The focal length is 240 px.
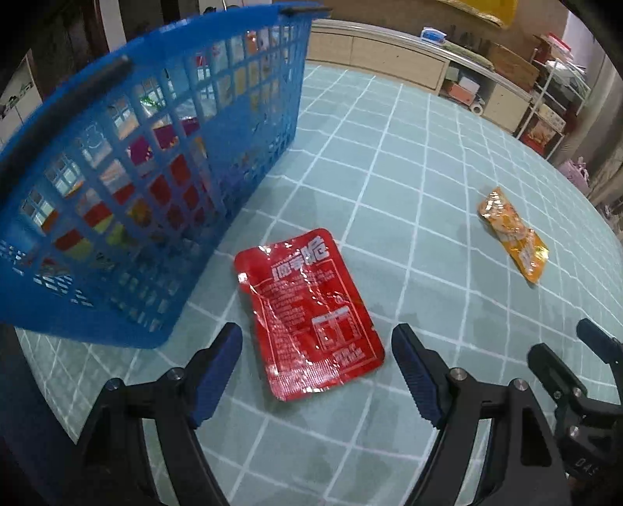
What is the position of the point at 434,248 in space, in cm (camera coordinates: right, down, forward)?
(9.1, -1.0, 16.7)

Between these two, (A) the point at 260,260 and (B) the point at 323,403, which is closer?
(B) the point at 323,403

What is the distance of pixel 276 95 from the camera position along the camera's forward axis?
13.7 cm

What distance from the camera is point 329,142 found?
0.709ft

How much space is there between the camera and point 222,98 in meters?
0.091

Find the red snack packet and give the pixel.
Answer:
[307, 311]

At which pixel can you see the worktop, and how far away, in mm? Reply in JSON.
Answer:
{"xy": [428, 194], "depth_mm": 193}

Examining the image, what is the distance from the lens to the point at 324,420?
4.40 inches

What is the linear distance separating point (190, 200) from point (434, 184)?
20.5 cm

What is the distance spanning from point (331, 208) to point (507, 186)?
0.771 ft

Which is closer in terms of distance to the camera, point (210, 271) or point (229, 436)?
point (229, 436)

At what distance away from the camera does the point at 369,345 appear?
0.417ft

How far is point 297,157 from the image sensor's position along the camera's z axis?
8.00 inches

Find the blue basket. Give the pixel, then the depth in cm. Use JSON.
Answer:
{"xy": [155, 175], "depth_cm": 7.7}

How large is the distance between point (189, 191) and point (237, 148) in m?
0.045

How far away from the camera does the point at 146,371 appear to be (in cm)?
11.5

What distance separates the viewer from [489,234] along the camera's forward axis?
0.178 meters

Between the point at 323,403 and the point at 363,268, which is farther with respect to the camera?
the point at 363,268

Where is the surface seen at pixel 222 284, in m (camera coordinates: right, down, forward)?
(-0.060, 0.015, 0.147)

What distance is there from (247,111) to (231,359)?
5.34 inches
